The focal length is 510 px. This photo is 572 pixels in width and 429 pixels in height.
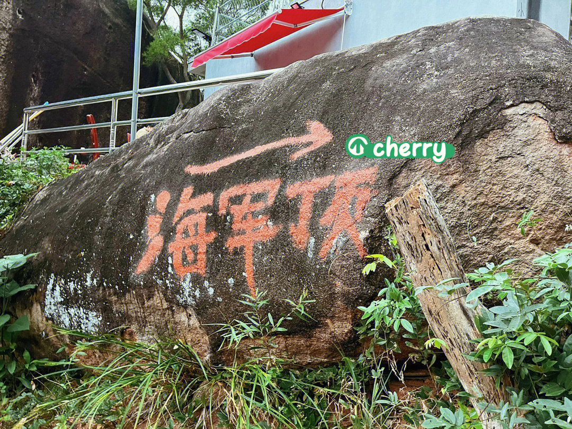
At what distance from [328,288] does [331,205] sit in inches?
14.2

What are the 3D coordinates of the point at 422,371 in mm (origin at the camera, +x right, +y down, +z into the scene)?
(605, 692, 2246)

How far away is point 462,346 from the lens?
5.28ft

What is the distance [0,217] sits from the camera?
4566 mm

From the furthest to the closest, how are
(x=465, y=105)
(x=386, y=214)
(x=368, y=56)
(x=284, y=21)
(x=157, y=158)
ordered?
(x=284, y=21) → (x=157, y=158) → (x=368, y=56) → (x=465, y=105) → (x=386, y=214)

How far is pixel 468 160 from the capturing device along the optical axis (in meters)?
2.09

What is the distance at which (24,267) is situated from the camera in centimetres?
368

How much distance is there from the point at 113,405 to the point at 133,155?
67.7 inches

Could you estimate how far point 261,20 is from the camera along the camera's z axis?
758 cm

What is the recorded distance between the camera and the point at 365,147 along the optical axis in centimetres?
226

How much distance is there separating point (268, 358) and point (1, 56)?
10931mm

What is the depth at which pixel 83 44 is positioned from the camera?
12461mm

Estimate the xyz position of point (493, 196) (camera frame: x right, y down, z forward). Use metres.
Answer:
(0.83, -0.07, 2.04)

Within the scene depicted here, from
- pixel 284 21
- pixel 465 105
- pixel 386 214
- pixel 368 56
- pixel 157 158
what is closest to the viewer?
pixel 386 214

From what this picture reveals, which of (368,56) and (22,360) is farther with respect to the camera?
(22,360)

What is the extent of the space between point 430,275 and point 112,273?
81.3 inches

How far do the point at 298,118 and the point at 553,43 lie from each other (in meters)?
1.19

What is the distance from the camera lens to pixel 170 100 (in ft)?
49.6

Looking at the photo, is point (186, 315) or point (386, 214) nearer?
point (386, 214)

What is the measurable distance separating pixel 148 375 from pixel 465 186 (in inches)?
64.1

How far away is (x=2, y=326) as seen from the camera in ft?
11.5

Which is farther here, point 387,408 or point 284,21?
point 284,21

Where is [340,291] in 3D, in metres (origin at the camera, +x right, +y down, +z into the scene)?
(0.23, 0.32, 2.15)
